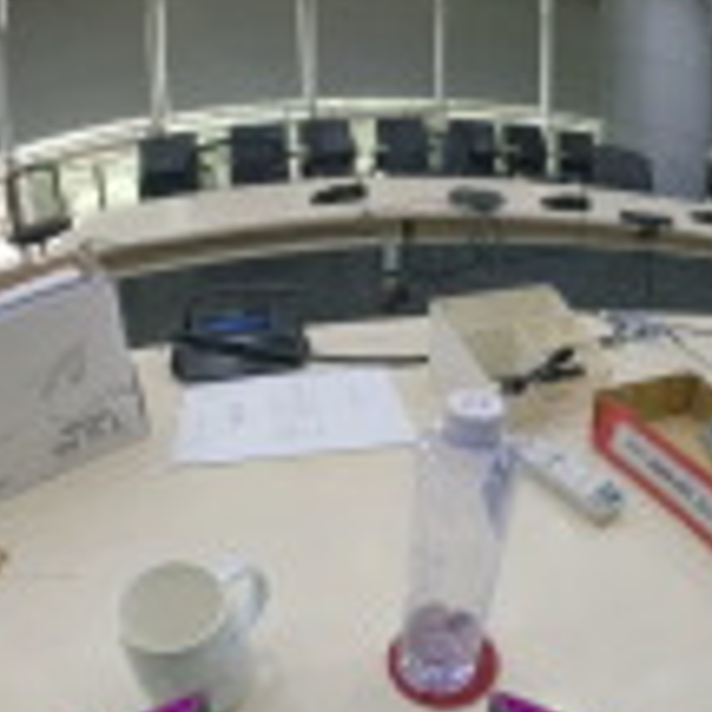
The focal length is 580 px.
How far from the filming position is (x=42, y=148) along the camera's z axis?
4.258 m

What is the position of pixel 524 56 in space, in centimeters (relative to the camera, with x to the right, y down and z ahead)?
(178.5, -341.6, 550.4)

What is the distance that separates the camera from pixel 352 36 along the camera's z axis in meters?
4.908

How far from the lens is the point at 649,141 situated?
401.0 centimetres

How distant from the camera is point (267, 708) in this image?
0.367 m

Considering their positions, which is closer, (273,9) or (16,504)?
(16,504)

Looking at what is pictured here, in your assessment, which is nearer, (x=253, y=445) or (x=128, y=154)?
(x=253, y=445)

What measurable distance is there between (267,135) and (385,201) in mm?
2738

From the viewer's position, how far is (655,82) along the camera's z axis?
12.366 ft

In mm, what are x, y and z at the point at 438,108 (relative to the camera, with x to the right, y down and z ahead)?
(820, -2588, 5494)

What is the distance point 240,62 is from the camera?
467.3 centimetres

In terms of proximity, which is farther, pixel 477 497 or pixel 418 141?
pixel 418 141

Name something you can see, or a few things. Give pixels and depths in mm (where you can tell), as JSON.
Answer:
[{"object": "white box", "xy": [16, 392], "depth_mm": 575}, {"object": "brown box", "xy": [510, 346], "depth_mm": 811}, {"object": "white mug", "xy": [194, 623]}, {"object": "pale table", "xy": [339, 576], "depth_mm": 496}, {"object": "clear plastic water bottle", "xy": [451, 537]}]

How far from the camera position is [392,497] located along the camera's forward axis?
597mm

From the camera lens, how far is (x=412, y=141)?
16.462ft

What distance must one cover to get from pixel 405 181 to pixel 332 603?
8.187 ft

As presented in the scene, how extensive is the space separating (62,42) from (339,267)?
3763 millimetres

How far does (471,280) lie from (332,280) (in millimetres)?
604
